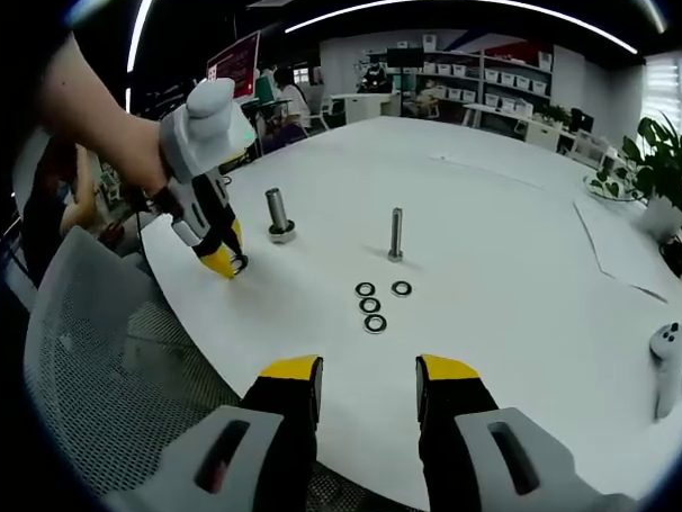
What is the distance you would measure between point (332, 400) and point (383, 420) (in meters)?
0.039

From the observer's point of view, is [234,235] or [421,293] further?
[234,235]

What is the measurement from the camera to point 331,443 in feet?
0.406

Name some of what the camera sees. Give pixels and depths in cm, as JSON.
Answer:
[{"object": "thin bolt", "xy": [396, 234], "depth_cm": 23.3}]

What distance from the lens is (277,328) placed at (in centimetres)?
20.3

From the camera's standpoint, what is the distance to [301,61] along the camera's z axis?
4.204 metres

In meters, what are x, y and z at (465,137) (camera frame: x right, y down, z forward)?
(0.436, -0.422, 0.684)

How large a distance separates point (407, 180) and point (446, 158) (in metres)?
0.190

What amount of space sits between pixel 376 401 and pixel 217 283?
0.708 feet

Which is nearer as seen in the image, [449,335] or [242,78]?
[449,335]

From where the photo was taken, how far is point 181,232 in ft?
0.615

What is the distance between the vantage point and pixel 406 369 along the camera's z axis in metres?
0.161

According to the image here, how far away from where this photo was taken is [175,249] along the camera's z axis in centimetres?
32.6

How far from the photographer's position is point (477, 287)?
0.685ft

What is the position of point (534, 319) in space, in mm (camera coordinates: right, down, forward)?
(184, 62, 167)

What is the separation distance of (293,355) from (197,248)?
14.3 centimetres

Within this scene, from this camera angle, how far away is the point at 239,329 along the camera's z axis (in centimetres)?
20.5

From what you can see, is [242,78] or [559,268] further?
[242,78]
